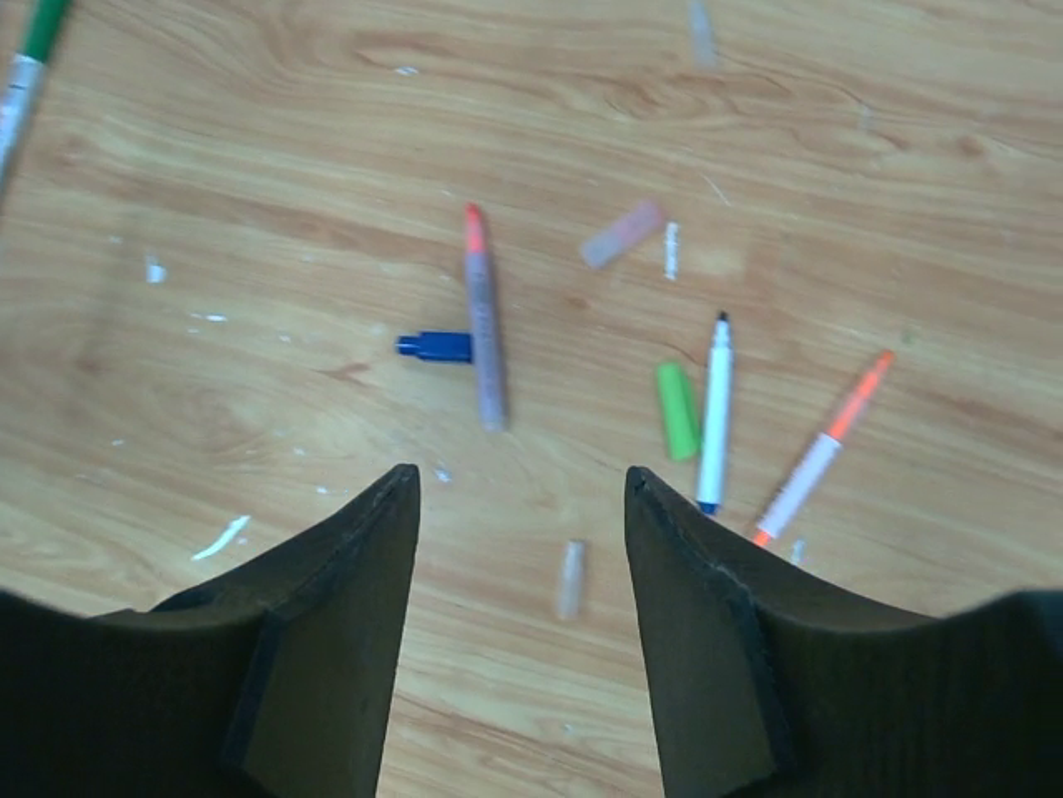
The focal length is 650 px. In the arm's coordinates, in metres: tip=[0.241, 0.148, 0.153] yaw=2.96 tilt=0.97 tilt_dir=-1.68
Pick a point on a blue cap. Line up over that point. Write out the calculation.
Blue cap: at (434, 346)
Spot straight below the gripper: (545, 471)
Offset right in the image: about -0.049 m
Offset up in the image: about 0.055 m
Image right, in the arm's axes = (cos(yaw), sin(yaw)) = (cos(2.96), sin(2.96)) = (-0.984, 0.181)
Image up, in the arm's axes = (-sin(yaw), cos(yaw)) = (-0.181, -0.984)
Move = offset right * image right + offset up * image up = -0.049 * (-0.984, 0.181) + 0.055 * (-0.181, -0.984) = (0.038, -0.063) m
Target = tip + move = (0.241, 0.148) + (0.038, -0.063) = (0.279, 0.085) m
Length of the move = sqrt(0.038^2 + (-0.063)^2) = 0.074 m
Lined up before moving (within 0.02 m)? 0.074 >= 0.02, so no
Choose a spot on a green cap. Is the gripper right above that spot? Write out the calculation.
Green cap: at (675, 409)
Spot straight below the gripper: (545, 471)
Offset right in the image: about 0.056 m
Offset up in the image: about 0.027 m
Image right, in the arm's axes = (cos(yaw), sin(yaw)) = (cos(2.96), sin(2.96)) = (-0.984, 0.181)
Image up, in the arm's axes = (-sin(yaw), cos(yaw)) = (-0.181, -0.984)
Move = offset right * image right + offset up * image up = 0.056 * (-0.984, 0.181) + 0.027 * (-0.181, -0.984) = (-0.060, -0.016) m
Target = tip + move = (0.241, 0.148) + (-0.060, -0.016) = (0.181, 0.132) m
Length of the move = sqrt((-0.060)^2 + (-0.016)^2) = 0.062 m
Lined up (within 0.02 m)? 0.062 >= 0.02, so no
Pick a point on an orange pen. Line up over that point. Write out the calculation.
Orange pen: at (822, 453)
Spot straight below the gripper: (545, 471)
Offset right in the image: about 0.116 m
Offset up in the image: about 0.008 m
Image right, in the arm's axes = (cos(yaw), sin(yaw)) = (cos(2.96), sin(2.96)) = (-0.984, 0.181)
Image up, in the arm's axes = (-sin(yaw), cos(yaw)) = (-0.181, -0.984)
Move = offset right * image right + offset up * image up = 0.116 * (-0.984, 0.181) + 0.008 * (-0.181, -0.984) = (-0.116, 0.013) m
Target = tip + move = (0.241, 0.148) + (-0.116, 0.013) = (0.125, 0.161) m
Length of the move = sqrt((-0.116)^2 + 0.013^2) = 0.117 m
Lined up before moving (within 0.02 m)? 0.117 >= 0.02, so no
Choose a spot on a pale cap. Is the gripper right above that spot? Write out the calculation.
Pale cap: at (570, 577)
Spot straight below the gripper: (545, 471)
Offset right in the image: about 0.012 m
Offset up in the image: about -0.047 m
Image right, in the arm's axes = (cos(yaw), sin(yaw)) = (cos(2.96), sin(2.96)) = (-0.984, 0.181)
Image up, in the arm's axes = (-sin(yaw), cos(yaw)) = (-0.181, -0.984)
Move = offset right * image right + offset up * image up = 0.012 * (-0.984, 0.181) + (-0.047) * (-0.181, -0.984) = (-0.003, 0.048) m
Target = tip + move = (0.241, 0.148) + (-0.003, 0.048) = (0.238, 0.196) m
Length of the move = sqrt((-0.003)^2 + 0.048^2) = 0.048 m
Lined up (within 0.02 m)? 0.048 >= 0.02, so no
